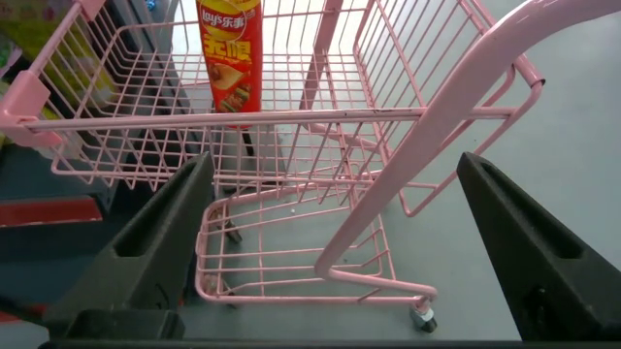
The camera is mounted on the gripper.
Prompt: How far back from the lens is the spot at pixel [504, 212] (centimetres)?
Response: 9.1 cm

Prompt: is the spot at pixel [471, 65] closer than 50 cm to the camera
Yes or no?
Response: Yes

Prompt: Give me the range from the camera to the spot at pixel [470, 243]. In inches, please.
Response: 38.0 in

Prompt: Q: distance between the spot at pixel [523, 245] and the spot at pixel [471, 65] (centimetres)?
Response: 14.9 cm

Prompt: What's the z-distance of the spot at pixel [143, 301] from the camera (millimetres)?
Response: 71 mm

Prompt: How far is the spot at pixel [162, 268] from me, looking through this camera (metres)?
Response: 0.081 m

